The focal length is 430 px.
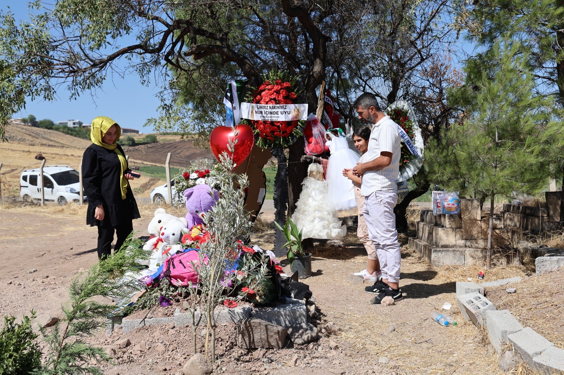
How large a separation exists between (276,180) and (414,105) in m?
3.34

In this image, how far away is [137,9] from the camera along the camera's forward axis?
7043mm

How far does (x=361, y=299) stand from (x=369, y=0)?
5358 millimetres

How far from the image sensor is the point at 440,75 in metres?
8.27

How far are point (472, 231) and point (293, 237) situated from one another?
2604 mm

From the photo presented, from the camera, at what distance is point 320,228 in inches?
232

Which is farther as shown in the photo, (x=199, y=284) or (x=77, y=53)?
(x=77, y=53)

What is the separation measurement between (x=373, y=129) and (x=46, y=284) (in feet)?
14.3

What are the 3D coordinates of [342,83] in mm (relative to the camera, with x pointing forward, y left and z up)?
(8703, -1226, 2106)

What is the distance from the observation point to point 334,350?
131 inches

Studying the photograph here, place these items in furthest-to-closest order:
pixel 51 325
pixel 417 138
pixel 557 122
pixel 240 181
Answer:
pixel 417 138, pixel 557 122, pixel 51 325, pixel 240 181

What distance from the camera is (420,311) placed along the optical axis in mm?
4230

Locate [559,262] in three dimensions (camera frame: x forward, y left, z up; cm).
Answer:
(462, -299, -81)

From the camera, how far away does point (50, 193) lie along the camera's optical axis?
1689 cm

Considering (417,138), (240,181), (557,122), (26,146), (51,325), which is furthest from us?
(26,146)

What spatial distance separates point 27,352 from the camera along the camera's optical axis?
6.63 ft

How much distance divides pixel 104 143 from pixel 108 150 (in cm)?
9

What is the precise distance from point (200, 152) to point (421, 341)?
131 feet

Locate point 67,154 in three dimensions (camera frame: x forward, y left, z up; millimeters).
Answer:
(40844, 20389, 3172)

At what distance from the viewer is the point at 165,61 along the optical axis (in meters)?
7.83

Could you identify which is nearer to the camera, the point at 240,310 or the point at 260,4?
the point at 240,310

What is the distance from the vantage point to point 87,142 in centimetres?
6044
